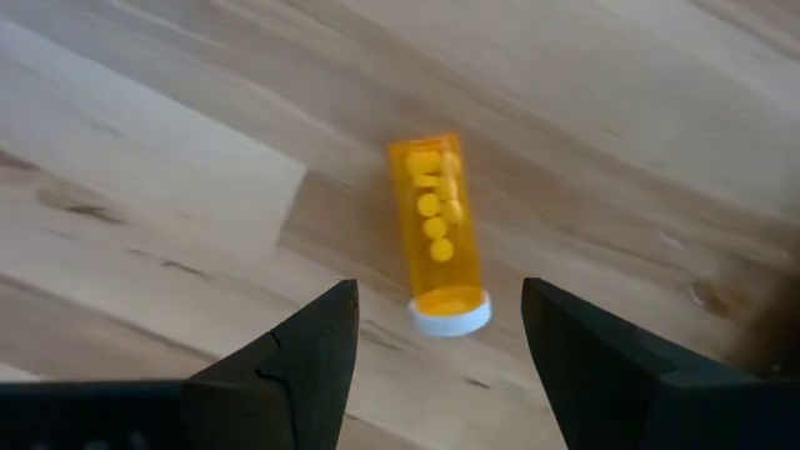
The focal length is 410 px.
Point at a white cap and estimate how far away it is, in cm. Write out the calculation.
Pixel: (438, 325)
Edges: (414, 320), (490, 312)
Size in pixels = √((490 - 414)² + (320 - 312)²) = 76 px
Real size ≈ 2.6 cm
Distance = focal length × real size / size in pixels = 410 × 2.6 / 76 = 14.0 cm
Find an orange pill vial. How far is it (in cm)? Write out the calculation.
Pixel: (451, 304)
Edges: (422, 139), (454, 335)
Size in pixels = √((454 - 422)² + (335 - 139)²) = 199 px
Real size ≈ 6.7 cm
Distance = focal length × real size / size in pixels = 410 × 6.7 / 199 = 13.8 cm
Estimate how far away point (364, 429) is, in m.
0.173
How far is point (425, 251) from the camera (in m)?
0.142
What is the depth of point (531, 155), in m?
0.142
